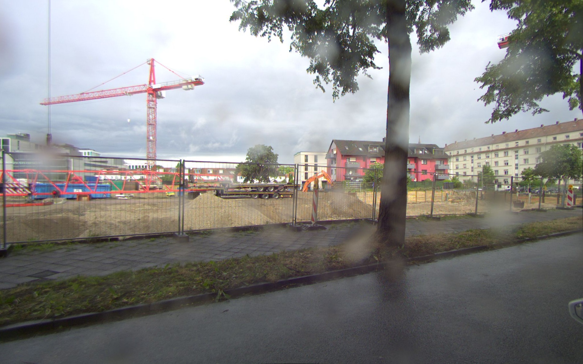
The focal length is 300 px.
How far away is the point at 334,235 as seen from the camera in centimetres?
826

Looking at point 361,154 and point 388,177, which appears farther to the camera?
point 361,154

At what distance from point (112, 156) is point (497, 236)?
1033 centimetres

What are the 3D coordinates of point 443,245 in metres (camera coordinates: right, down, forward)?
(3.61, 1.43, 7.23)

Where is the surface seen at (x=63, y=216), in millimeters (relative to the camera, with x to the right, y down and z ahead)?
(-13170, 1776, 17113)

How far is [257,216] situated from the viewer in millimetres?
22783

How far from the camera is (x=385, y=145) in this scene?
684 centimetres

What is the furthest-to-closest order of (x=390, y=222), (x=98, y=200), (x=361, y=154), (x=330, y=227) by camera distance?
(x=361, y=154) → (x=98, y=200) → (x=330, y=227) → (x=390, y=222)

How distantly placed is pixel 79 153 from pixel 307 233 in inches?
248

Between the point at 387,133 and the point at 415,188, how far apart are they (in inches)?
2497

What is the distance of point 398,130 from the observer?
671cm

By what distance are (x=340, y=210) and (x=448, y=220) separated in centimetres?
2568

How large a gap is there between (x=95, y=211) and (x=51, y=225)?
14.4 feet

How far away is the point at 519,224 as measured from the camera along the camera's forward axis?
10.8 metres

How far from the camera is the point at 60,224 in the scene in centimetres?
1636

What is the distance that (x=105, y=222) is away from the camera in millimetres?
18207

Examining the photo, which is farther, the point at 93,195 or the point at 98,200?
the point at 93,195

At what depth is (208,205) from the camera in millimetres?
20143

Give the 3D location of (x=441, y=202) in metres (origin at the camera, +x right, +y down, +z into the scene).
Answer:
(28.28, 3.29, 57.10)

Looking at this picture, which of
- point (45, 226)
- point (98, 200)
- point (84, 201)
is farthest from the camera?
point (98, 200)

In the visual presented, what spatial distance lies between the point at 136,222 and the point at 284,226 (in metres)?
13.6

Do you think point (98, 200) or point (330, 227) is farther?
point (98, 200)

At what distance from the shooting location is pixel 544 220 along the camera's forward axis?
12116 mm
